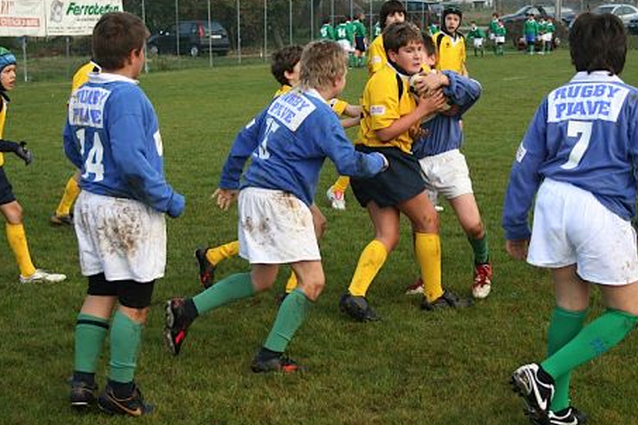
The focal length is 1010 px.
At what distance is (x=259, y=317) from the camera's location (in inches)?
248

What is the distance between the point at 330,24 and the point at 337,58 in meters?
30.6

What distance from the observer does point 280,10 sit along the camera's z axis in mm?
40223

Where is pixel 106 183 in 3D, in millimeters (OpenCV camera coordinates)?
(-953, -130, 4556)

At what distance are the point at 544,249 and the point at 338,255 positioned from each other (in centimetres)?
370

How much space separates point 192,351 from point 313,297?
0.89 meters

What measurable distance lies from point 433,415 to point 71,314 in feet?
9.18

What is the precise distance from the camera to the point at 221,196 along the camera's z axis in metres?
5.49

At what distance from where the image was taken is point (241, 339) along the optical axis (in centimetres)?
586

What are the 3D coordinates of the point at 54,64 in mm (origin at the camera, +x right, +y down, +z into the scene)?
(-8406, -4720, 32284)

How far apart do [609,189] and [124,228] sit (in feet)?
6.94

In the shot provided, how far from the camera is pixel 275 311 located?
643 cm

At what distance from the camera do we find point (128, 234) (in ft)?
15.0

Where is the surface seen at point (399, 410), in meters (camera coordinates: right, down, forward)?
(0.37, 0.92, 4.69)

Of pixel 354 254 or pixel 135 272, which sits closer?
pixel 135 272

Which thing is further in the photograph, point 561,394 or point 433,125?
point 433,125

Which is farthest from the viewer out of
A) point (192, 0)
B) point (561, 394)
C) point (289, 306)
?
point (192, 0)

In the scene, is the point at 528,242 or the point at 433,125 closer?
the point at 528,242

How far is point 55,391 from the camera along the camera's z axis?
508 cm

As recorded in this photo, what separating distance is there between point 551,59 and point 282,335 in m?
30.3

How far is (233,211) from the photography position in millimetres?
9590

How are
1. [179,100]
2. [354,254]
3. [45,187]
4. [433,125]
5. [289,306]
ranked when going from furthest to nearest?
[179,100]
[45,187]
[354,254]
[433,125]
[289,306]

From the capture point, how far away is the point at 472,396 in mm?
4854
